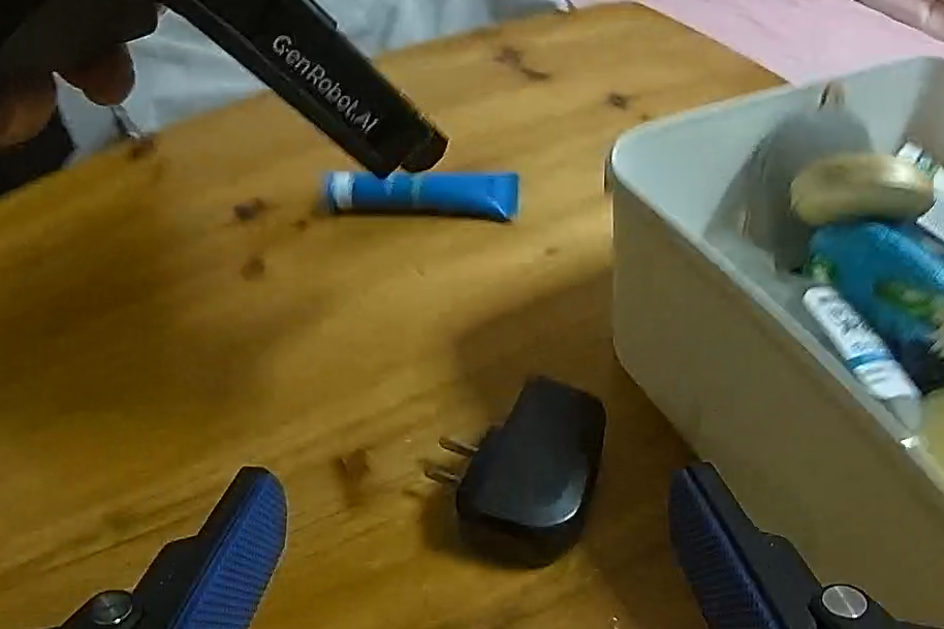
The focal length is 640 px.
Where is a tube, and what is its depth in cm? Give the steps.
Location: (420, 193)
Endpoints: (323, 196), (519, 197)
Apparent size = sqrt((519 - 323)^2 + (197 - 196)^2) = 196 px
Physical size ≈ 9.9 cm
Distance from the camera = focal length * physical size / apparent size = 640 * 9.9 / 196 = 32.3 cm
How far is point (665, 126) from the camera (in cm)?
20.4
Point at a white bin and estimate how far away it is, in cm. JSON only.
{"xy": [719, 300], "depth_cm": 16.5}
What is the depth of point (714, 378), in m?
0.182
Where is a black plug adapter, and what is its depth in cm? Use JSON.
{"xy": [532, 473], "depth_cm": 19.1}
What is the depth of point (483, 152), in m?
0.352
